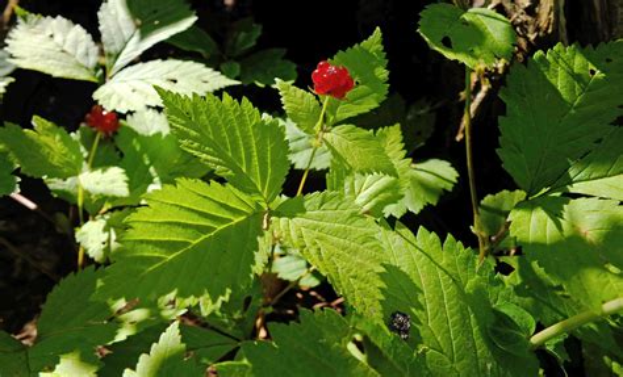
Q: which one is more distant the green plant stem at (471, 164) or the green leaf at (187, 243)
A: the green plant stem
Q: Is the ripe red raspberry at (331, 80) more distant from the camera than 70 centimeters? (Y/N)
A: N
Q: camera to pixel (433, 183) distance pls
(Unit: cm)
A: 34.7 centimeters
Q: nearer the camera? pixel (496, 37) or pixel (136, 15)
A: pixel (496, 37)
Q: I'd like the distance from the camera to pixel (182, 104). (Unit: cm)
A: 26.0 centimeters
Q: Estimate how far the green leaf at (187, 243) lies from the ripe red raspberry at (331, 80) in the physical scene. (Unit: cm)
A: 6.2 centimeters
